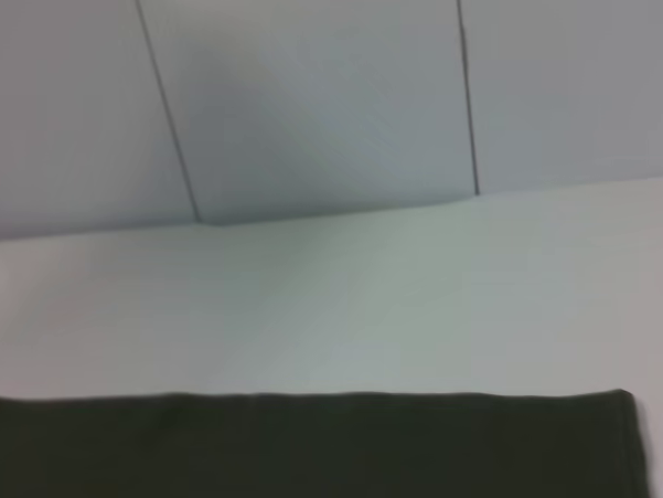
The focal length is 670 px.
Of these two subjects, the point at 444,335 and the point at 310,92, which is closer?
the point at 444,335

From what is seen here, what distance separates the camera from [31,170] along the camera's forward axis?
3.333 ft

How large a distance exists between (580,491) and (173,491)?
0.821 feet

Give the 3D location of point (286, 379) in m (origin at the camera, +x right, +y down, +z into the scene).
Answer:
(-0.037, 0.106, 0.542)

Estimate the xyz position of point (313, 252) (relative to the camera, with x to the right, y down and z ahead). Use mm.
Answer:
(-21, 4, 797)

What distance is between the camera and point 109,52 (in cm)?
90.1

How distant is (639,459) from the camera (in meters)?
0.391

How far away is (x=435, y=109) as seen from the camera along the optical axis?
2.731 ft

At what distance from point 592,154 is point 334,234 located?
33.3 centimetres

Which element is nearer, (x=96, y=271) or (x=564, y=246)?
(x=564, y=246)

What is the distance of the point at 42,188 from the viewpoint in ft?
3.361

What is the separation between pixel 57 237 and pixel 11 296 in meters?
0.222

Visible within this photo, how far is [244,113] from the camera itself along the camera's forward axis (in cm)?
88.9

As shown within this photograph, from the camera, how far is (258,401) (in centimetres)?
51.5

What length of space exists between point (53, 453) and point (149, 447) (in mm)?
77

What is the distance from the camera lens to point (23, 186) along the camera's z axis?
103.3 centimetres

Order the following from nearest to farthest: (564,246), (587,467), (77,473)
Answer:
(587,467) → (77,473) → (564,246)

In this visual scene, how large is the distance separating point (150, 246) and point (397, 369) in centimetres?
51.5

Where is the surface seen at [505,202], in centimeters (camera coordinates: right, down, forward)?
(21.9, -5.8, 84.1)

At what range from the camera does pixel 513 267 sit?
0.661 m

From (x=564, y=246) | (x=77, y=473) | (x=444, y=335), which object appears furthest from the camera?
(x=564, y=246)

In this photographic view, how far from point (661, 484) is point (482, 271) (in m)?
0.320

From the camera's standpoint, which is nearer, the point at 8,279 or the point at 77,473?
the point at 77,473
